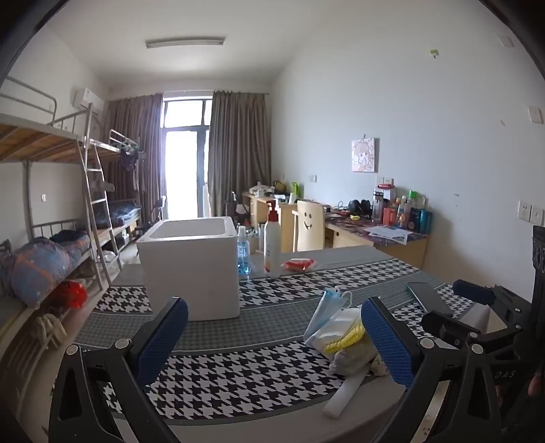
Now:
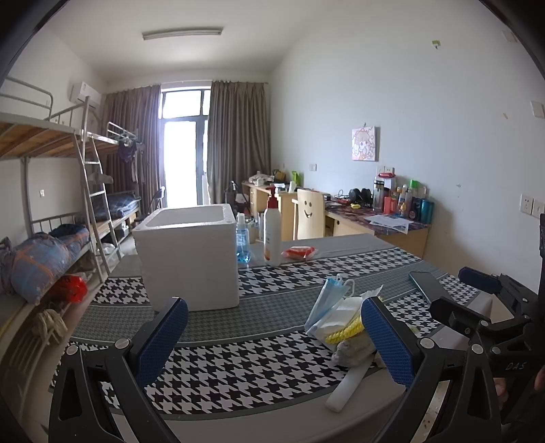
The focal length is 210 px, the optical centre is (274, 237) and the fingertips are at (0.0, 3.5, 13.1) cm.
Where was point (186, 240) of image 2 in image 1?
[187, 252]
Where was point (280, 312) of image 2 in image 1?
[279, 322]
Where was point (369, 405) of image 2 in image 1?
[366, 412]
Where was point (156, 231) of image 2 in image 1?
[160, 243]
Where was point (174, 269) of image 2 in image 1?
[176, 279]
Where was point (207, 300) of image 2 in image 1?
[208, 310]
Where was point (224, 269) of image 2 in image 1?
[225, 280]
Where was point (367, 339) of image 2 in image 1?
[364, 348]
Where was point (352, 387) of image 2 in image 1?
[349, 395]
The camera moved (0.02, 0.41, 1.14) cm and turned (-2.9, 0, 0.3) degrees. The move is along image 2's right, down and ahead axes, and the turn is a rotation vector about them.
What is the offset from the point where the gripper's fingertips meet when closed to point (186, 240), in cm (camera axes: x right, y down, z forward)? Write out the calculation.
In image 1: (187, 252)
Lens distortion: small
With the camera's turn undone = (187, 252) rotated by (2.9, 0, -0.3) degrees = (187, 242)
Shift in y = 242 - 240 = 2 px, too small to triangulate
Depth: about 29.4 cm
Right of the camera: about -13.1 cm
Down from the camera: about 0.5 cm
Offset = (right, down, depth) - fingertips = (-13.1, 0.5, 29.4) - (0.0, 3.5, 13.1) = (-13.1, -3.0, 16.3) cm
Between the fingers? no
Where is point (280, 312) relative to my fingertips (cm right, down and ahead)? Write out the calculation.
In image 1: (279, 322)
Lens distortion: small
With the camera's turn undone = (279, 322) rotated by (2.9, 0, -0.3) degrees = (279, 310)
Shift in y = 310 - 312 = -2 px, too small to triangulate
Depth: about 35.6 cm
Right of the camera: about 1.1 cm
Down from the camera: about 13.3 cm
Offset = (right, down, depth) - fingertips = (1.1, 13.3, 35.6) - (0.0, 3.5, 13.1) = (1.1, 9.8, 22.5) cm
Between the fingers? no
